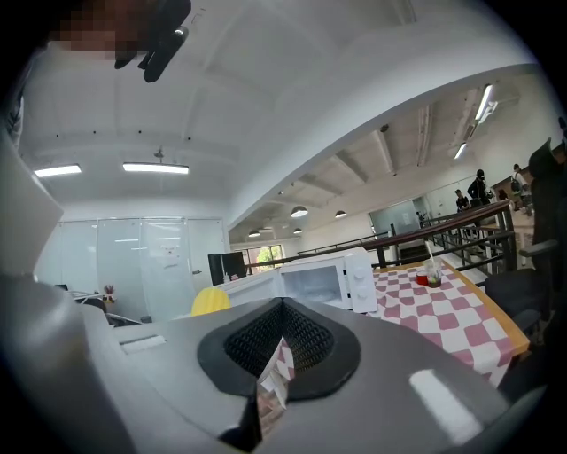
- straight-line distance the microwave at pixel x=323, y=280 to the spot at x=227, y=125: 3.07 m
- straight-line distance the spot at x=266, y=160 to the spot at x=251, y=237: 3.71 m
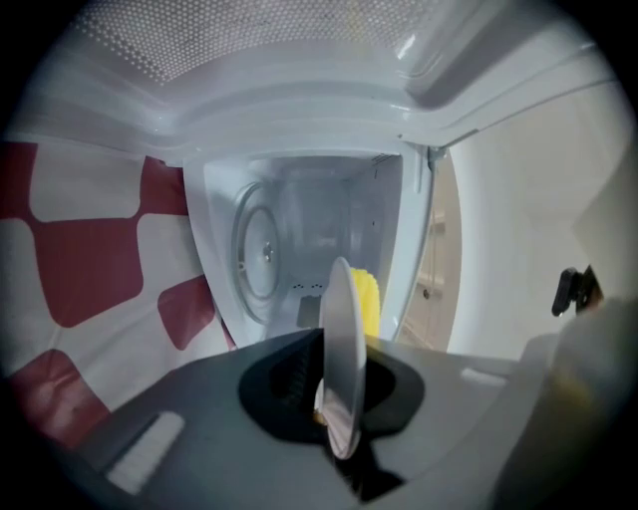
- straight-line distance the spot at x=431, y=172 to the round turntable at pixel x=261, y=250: 0.25 m
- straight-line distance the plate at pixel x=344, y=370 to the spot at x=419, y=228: 0.14 m
